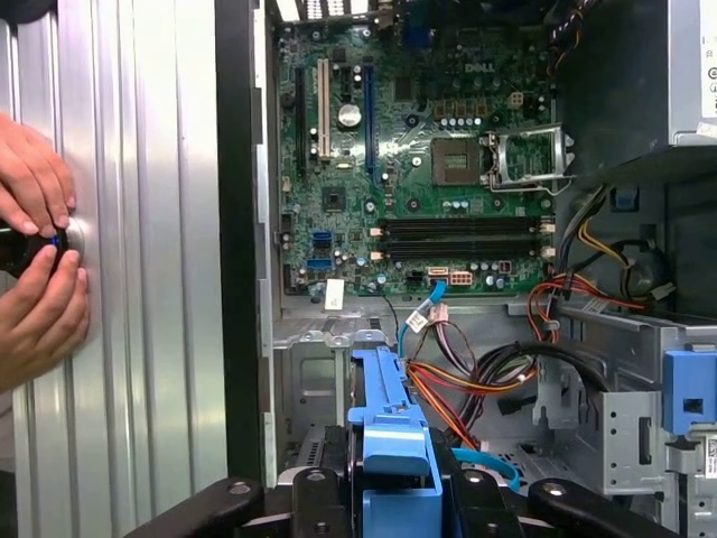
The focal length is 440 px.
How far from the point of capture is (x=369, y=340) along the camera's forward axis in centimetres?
25.6

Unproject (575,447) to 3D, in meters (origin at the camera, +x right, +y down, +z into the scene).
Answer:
(0.178, 0.142, 0.361)

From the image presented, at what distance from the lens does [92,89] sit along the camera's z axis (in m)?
0.417

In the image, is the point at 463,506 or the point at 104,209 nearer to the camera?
the point at 463,506

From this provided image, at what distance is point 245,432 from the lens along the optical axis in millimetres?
247

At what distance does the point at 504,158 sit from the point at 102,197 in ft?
1.234

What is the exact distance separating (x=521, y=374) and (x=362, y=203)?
19.7 cm

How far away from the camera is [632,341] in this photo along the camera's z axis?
280 millimetres

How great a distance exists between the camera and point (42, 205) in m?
0.385

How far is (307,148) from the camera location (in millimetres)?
394

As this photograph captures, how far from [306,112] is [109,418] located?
13.74 inches

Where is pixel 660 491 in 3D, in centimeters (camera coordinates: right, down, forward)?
(17.8, 12.8, 25.8)

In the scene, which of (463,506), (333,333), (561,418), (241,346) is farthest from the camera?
(561,418)

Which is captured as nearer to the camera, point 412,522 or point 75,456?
point 412,522

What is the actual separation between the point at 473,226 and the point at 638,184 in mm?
155

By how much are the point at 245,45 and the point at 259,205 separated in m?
0.088

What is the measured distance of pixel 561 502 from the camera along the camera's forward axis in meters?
0.101

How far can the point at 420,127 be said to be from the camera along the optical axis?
395 millimetres

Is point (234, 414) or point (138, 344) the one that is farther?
point (138, 344)

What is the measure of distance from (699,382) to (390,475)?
0.222 meters

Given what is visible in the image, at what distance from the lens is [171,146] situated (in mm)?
418

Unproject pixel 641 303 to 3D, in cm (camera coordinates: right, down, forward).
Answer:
(23.9, 2.4, 37.1)

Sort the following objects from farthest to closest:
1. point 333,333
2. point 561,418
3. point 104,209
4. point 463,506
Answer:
point 104,209 → point 561,418 → point 333,333 → point 463,506
